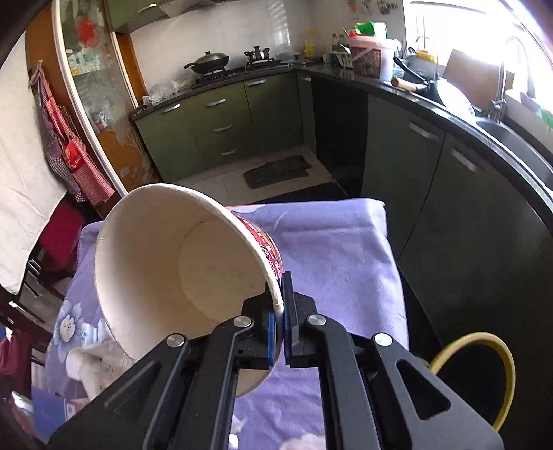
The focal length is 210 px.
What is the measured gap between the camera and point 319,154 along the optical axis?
1.472 meters

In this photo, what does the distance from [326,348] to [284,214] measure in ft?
0.749

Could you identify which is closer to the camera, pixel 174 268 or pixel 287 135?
pixel 174 268

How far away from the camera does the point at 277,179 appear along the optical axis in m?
1.589

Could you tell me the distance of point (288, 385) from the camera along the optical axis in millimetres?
164

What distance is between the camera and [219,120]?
141.2cm

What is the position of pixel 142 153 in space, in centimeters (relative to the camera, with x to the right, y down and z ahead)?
(-103.7, -58.7, 137.0)

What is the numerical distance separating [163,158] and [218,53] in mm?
971

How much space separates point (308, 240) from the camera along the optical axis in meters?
0.259

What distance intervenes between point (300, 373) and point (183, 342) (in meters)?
0.157

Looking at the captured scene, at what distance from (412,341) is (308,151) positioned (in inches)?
63.66

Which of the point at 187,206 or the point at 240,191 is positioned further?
the point at 240,191

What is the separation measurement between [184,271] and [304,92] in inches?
59.90

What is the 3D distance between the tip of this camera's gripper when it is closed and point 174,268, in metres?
0.088

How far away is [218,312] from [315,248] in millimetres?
142

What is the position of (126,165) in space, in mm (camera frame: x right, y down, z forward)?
(-977, -418, 1117)

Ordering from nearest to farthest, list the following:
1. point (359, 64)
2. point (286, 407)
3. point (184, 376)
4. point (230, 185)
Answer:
point (184, 376) < point (286, 407) < point (359, 64) < point (230, 185)

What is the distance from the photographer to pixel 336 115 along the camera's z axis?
1.009 metres

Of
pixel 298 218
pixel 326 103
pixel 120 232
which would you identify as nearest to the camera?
pixel 120 232

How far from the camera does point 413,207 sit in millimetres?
671

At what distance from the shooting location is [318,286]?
0.752ft

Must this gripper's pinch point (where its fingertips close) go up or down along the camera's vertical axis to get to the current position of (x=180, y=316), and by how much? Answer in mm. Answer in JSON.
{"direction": "down", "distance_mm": 33}

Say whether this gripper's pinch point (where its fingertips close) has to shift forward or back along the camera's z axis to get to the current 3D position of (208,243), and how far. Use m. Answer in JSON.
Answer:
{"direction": "forward", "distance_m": 0.027}

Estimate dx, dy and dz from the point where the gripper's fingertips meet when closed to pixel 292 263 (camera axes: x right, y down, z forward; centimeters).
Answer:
(2.1, 0.5, 12.3)

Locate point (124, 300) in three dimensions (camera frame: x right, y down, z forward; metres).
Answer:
(-0.109, 0.052, 0.120)

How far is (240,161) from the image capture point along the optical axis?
1.701 m

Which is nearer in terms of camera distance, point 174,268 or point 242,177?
point 174,268
